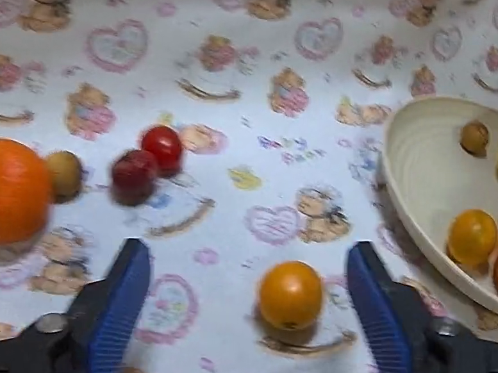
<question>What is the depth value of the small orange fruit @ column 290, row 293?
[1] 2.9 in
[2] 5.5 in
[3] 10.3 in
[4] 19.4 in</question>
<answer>2</answer>
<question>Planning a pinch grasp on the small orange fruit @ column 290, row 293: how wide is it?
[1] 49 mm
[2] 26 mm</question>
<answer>2</answer>
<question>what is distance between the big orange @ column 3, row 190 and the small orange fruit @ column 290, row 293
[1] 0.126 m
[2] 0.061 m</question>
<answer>1</answer>
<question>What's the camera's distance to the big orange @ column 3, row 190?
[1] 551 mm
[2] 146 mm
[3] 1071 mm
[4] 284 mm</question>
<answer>2</answer>
